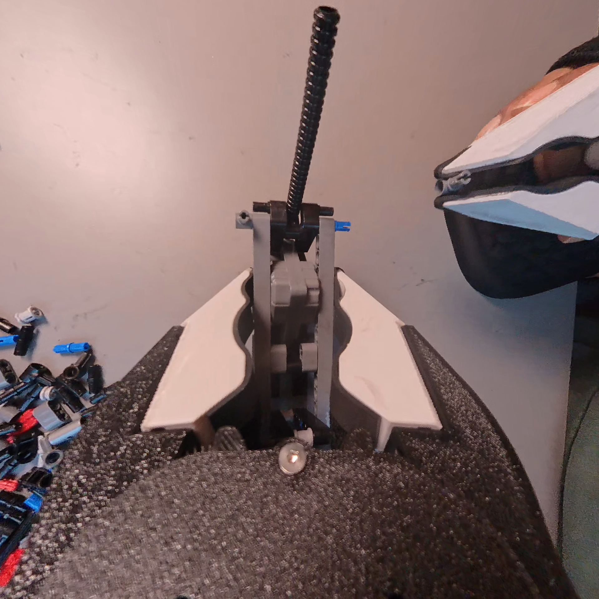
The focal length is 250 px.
Q1. distance from camera to the brick-built assembly located at x=293, y=311? No need to be exact. Tell me briefly.
A1. Estimated at 5 inches.

Q2. Which is nearer to the camera, would you say: the small grey connector located at x=455, y=182 or the spot at pixel x=421, y=187? Answer in a sentence.
A2. It's the small grey connector located at x=455, y=182.

Q3. From where this photo was taken, how far away is the black ribbed hose located at x=309, y=110? No need to be exact. Answer in a sentence.
A3. Its depth is about 4 inches.

Q4. whats closer to the camera the small blue pin located at x=342, y=225 or the pale table located at x=129, y=146
Answer in a sentence.
A4. The small blue pin is closer to the camera.

Q5. Say the depth of the spot at pixel x=196, y=173. No need to be exact. Tell me briefly.
A5. Maybe 6 inches.

Q6. Let me know the depth of the spot at pixel x=276, y=348. No need to be exact. Answer in a sentence.
A6. It's roughly 5 inches from the lens.

Q7. Tell me the distance from the viewpoint to the spot at pixel x=446, y=52. No need to be exact. Tell me briefly.
A7. Around 8 inches.

Q8. I'd like the distance from the camera to the spot at pixel x=106, y=200. No need to be exact. Tell me briefly.
A8. Close to 6 inches.

